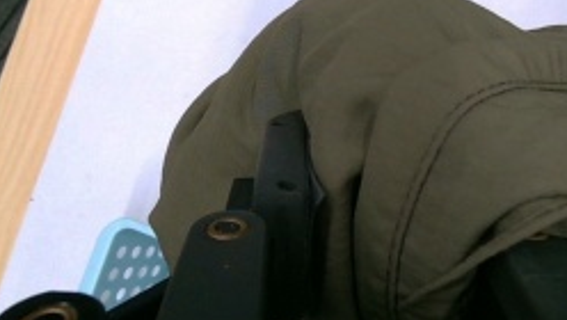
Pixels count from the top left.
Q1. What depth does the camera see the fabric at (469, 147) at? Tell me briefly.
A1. I'd say 7.5cm.

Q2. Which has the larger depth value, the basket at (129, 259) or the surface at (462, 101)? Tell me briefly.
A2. Farther: the basket at (129, 259)

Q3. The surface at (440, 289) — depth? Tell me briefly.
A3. About 7.6cm from the camera.

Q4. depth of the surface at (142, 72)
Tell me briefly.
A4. 41.9cm, roughly.

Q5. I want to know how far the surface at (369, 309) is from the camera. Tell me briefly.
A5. About 8.4cm.

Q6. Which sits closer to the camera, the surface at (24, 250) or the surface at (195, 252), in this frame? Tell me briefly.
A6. It's the surface at (195, 252).

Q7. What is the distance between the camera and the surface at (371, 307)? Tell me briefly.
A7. Roughly 8.4cm.

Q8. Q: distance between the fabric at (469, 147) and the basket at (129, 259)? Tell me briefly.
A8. The distance is about 29.9cm.

